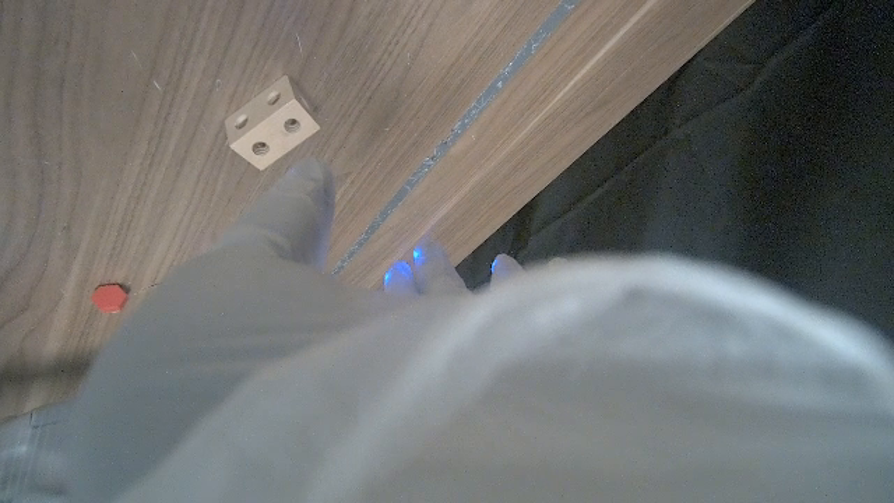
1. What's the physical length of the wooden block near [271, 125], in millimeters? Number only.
59
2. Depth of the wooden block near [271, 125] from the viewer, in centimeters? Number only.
23.2
